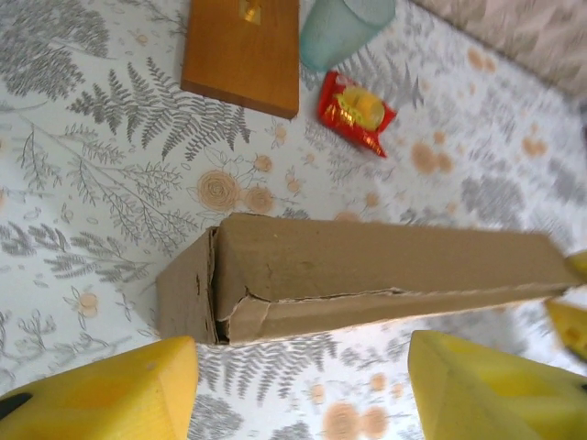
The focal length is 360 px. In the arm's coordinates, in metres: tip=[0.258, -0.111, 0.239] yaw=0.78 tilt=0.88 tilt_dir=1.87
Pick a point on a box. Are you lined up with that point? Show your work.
Box: pixel (260, 279)
Spot straight below the gripper: (230, 344)
Offset right in the image ≈ 0.005 m
Offset up in the image ≈ 0.025 m
Image right, in the arm's axes = (cos(yaw), sin(yaw)) = (cos(0.78), sin(0.78)) = (0.711, 0.703)
Image up, in the arm's axes = (-sin(yaw), cos(yaw)) = (-0.703, 0.711)
Move = offset right · image right + offset up · image up = 0.005 · (0.711, 0.703) + 0.025 · (-0.703, 0.711) = (-0.014, 0.021) m
New position = tip + move = (0.258, -0.111) + (-0.014, 0.021) = (0.244, -0.090) m
Distance to move = √((-0.014)² + 0.021²) = 0.025 m
Lined up (within 0.02 m)? 0.025 ≥ 0.02, so no
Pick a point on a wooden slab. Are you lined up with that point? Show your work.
Wooden slab: pixel (241, 61)
Spot straight below the gripper: (230, 344)
Offset right in the image ≈ 0.045 m
Offset up in the image ≈ 0.264 m
Image right, in the arm's axes = (cos(yaw), sin(yaw)) = (cos(0.78), sin(0.78)) = (0.711, 0.703)
Image up, in the arm's axes = (-sin(yaw), cos(yaw)) = (-0.703, 0.711)
Move = offset right · image right + offset up · image up = 0.045 · (0.711, 0.703) + 0.264 · (-0.703, 0.711) = (-0.154, 0.219) m
New position = tip + move = (0.258, -0.111) + (-0.154, 0.219) = (0.104, 0.108) m
Distance to move = √((-0.154)² + 0.219²) = 0.268 m
Lined up (within 0.02 m)? 0.268 ≥ 0.02, so no
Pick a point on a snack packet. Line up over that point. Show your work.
Snack packet: pixel (349, 109)
Spot straight below the gripper: (230, 344)
Offset right in the image ≈ 0.170 m
Offset up in the image ≈ 0.243 m
Image right, in the arm's axes = (cos(yaw), sin(yaw)) = (cos(0.78), sin(0.78)) = (0.711, 0.703)
Image up, in the arm's axes = (-sin(yaw), cos(yaw)) = (-0.703, 0.711)
Move = offset right · image right + offset up · image up = 0.170 · (0.711, 0.703) + 0.243 · (-0.703, 0.711) = (-0.050, 0.292) m
New position = tip + move = (0.258, -0.111) + (-0.050, 0.292) = (0.208, 0.181) m
Distance to move = √((-0.050)² + 0.292²) = 0.296 m
Lined up before moving (within 0.02 m)? 0.296 ≥ 0.02, so no
